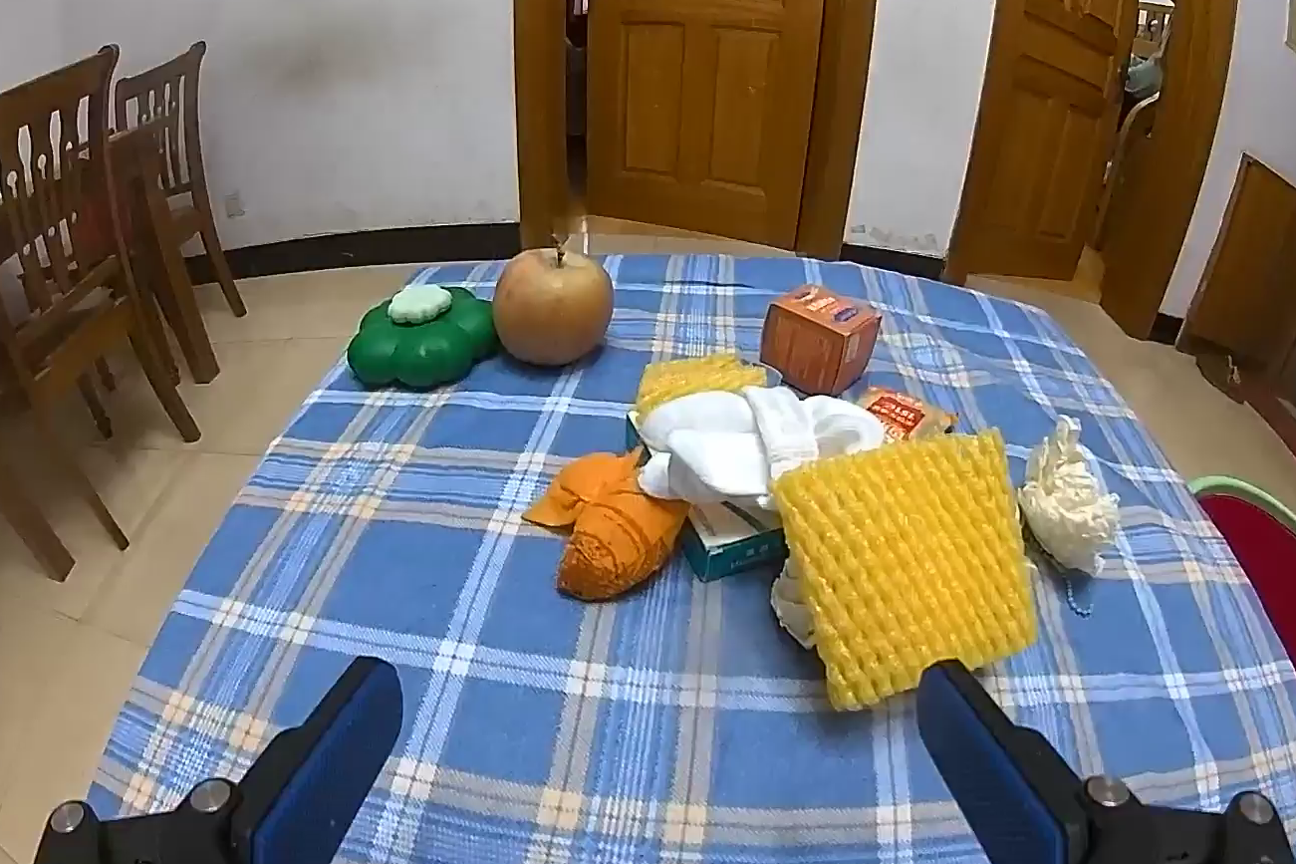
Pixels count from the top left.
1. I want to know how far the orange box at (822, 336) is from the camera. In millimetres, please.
Around 305 millimetres.
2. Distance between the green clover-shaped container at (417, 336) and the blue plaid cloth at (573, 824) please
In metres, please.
Around 0.265 metres.
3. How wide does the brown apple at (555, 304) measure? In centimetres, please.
Around 6.5 centimetres.
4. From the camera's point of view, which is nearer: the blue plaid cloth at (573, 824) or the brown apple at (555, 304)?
The blue plaid cloth.
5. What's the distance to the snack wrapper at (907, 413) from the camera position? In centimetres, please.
Around 28.8 centimetres.
